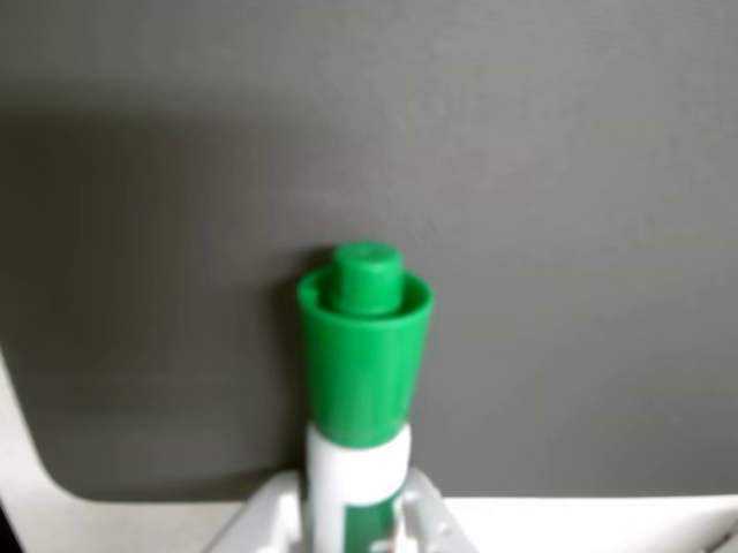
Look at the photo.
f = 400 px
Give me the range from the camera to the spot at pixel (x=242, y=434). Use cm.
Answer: It's about 7.5 cm away.
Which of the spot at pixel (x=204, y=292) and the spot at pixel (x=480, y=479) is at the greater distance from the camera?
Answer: It would be the spot at pixel (x=480, y=479).
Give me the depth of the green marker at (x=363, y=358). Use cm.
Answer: It's 5.5 cm away.
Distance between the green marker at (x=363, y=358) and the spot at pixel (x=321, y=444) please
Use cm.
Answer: Just about 2.0 cm.
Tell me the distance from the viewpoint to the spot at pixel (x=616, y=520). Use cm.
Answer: Looks like 9.2 cm.
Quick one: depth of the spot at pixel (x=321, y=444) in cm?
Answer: 6.5 cm, roughly.
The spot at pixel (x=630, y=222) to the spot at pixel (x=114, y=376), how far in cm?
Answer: It comes to 8.8 cm.
